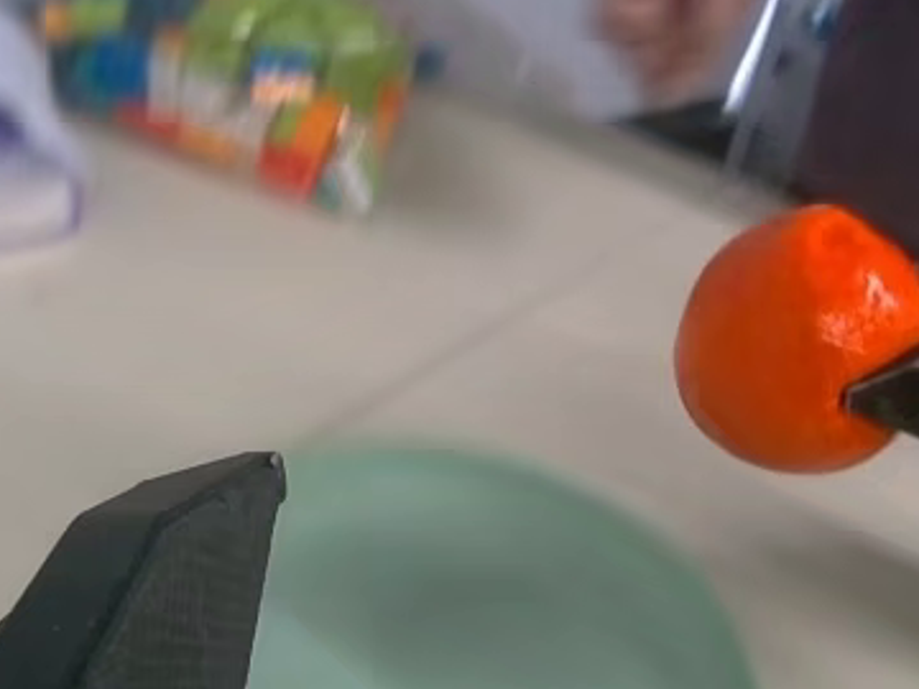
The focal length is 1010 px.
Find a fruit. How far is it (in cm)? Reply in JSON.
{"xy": [805, 304], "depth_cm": 27.7}
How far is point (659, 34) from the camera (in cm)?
48.4
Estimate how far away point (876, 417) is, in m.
0.28
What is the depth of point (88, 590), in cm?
6.8
